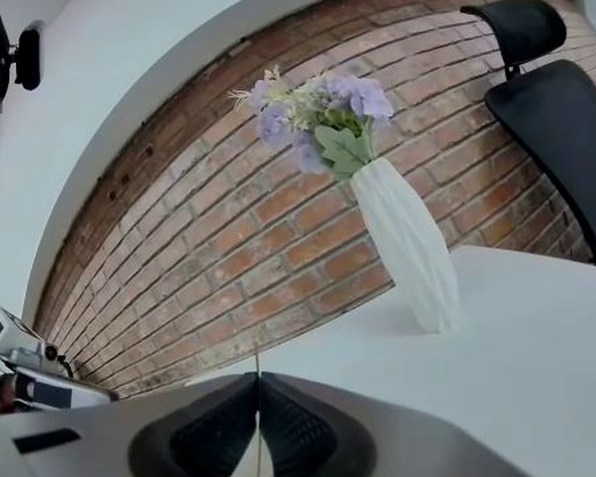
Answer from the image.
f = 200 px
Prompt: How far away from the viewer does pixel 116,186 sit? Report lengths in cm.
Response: approximately 48.3 centimetres

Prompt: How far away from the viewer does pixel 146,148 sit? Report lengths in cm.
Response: approximately 47.2 centimetres

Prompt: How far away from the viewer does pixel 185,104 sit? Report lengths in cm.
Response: approximately 46.1 centimetres

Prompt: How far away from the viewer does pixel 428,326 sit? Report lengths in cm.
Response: approximately 23.1 centimetres

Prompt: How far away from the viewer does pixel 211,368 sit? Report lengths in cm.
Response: approximately 46.3 centimetres

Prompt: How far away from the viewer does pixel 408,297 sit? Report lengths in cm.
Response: approximately 24.8 centimetres

